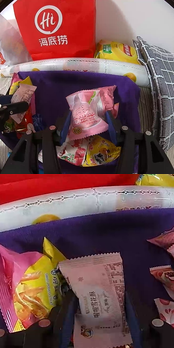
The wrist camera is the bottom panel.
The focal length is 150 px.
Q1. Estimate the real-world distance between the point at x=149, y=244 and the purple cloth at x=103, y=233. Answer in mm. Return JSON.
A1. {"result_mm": 69}

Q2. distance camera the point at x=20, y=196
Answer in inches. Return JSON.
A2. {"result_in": 7.5}

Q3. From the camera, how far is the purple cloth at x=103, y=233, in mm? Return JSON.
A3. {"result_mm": 194}

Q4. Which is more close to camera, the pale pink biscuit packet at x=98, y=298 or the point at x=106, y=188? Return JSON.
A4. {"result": "pale pink biscuit packet at x=98, y=298"}

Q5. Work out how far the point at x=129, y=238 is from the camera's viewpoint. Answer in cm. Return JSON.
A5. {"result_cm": 20.3}

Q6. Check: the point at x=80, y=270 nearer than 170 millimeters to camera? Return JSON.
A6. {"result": true}

